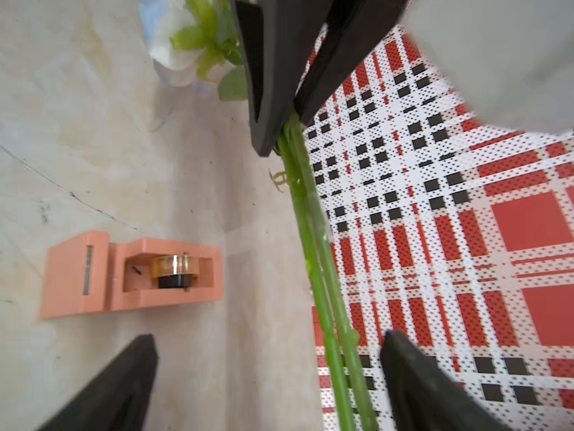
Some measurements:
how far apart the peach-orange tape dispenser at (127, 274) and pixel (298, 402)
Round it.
0.33 m.
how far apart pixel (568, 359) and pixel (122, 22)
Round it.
0.64 m.
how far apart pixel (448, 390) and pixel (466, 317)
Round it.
0.43 m.
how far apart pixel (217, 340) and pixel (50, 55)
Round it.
0.29 m.
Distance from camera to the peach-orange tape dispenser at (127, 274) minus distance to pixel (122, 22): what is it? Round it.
-0.07 m.
